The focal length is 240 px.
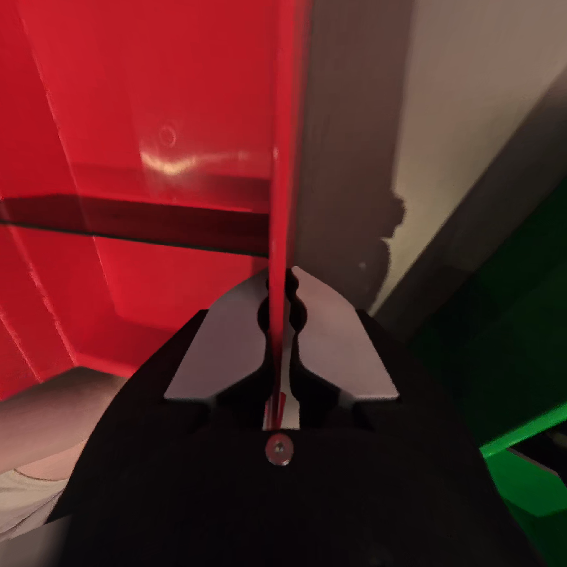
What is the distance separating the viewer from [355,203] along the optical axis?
0.152 metres

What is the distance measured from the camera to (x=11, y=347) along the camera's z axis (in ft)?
0.575

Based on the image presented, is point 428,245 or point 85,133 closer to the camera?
point 428,245

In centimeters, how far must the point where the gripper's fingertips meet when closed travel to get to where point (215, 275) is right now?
7.8

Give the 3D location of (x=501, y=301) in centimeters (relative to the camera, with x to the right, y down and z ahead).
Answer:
(9.9, 0.8, 10.8)

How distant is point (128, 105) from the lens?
0.155 metres

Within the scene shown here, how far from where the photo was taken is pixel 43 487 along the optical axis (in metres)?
0.329

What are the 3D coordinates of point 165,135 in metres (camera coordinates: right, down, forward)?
(-0.078, -0.098, 0.158)

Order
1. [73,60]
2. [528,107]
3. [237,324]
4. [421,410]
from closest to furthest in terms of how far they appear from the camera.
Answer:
[421,410], [237,324], [528,107], [73,60]

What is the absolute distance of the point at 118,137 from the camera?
16.5 cm

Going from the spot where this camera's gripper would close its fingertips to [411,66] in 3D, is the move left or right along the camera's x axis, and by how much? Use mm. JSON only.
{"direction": "right", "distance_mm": 64}

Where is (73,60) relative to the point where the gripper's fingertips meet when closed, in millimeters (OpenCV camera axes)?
(-133, -136, 7)

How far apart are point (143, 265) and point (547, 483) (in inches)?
15.10

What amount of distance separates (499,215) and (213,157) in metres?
0.173

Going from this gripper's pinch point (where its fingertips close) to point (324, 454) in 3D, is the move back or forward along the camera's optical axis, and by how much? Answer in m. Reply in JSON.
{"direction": "back", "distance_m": 0.096}

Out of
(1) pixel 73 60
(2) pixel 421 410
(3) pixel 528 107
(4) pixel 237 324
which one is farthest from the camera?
(1) pixel 73 60

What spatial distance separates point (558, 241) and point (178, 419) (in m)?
0.150

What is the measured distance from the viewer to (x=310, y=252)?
176 millimetres

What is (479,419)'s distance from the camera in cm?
8.3

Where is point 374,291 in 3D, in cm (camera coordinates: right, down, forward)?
(6.6, 0.6, 17.3)

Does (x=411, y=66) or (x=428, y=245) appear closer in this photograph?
(x=411, y=66)

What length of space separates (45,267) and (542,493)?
443 millimetres

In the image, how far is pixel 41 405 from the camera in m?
0.235

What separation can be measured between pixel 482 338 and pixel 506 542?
0.277 feet

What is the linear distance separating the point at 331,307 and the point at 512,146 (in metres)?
0.122

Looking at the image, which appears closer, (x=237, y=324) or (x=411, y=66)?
(x=237, y=324)

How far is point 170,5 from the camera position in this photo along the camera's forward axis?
0.423 ft
